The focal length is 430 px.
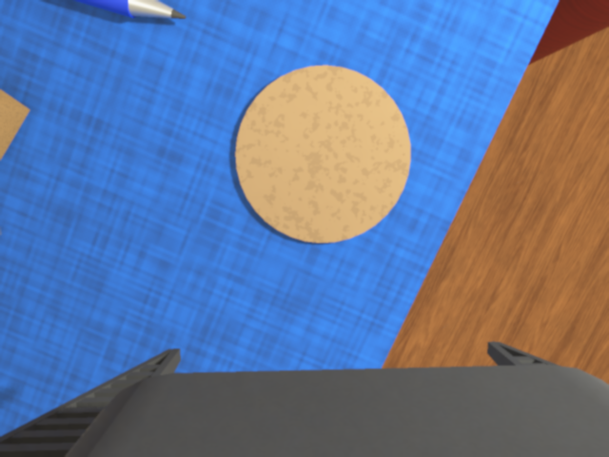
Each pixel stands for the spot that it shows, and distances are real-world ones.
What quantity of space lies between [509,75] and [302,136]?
107 mm

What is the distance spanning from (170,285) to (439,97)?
0.170m

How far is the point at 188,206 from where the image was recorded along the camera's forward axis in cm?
22.7

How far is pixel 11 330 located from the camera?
239 mm

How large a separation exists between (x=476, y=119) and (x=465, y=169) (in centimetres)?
2.5

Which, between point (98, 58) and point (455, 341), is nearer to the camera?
point (98, 58)

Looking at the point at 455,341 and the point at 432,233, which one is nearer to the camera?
the point at 432,233

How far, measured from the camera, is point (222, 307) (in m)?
0.234

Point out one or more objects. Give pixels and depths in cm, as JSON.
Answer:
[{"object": "coaster", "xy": [323, 153], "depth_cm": 21.8}]

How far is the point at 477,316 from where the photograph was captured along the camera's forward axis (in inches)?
42.84

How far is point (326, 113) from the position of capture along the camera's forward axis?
21.5cm

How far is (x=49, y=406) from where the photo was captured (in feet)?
0.802

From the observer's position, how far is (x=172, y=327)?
0.776ft

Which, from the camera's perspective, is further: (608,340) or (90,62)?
(608,340)

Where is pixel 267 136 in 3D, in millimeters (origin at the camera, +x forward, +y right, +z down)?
(218, -18, -46)

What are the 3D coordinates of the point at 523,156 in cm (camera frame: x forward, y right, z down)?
(103.2, 52.1, -17.1)

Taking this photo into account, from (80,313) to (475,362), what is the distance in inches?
42.21

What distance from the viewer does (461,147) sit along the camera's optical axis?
0.220m
